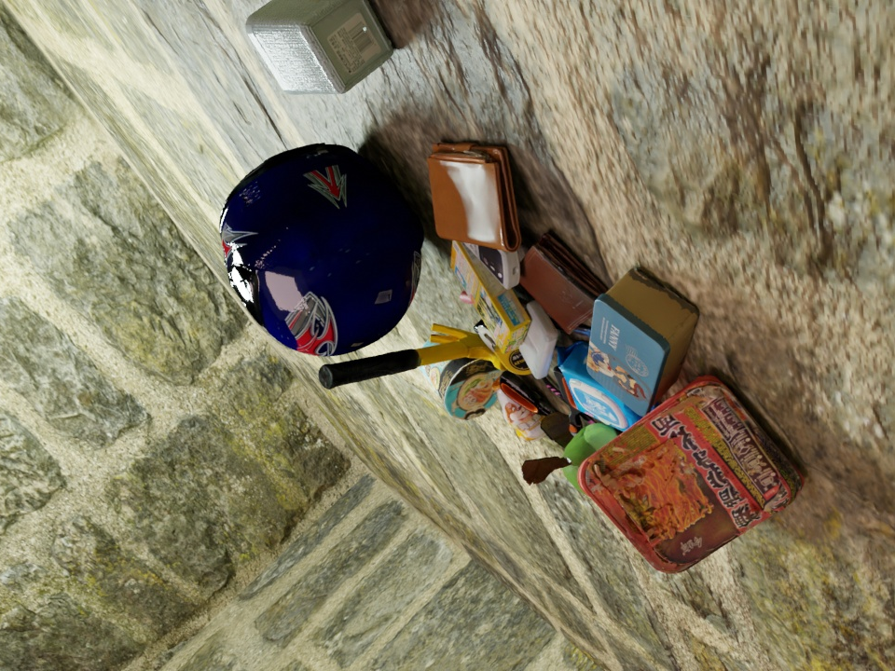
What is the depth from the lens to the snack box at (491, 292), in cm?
104.5
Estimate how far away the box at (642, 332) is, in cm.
85.0
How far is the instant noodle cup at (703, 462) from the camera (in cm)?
88.8
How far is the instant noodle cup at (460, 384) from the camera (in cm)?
135.3
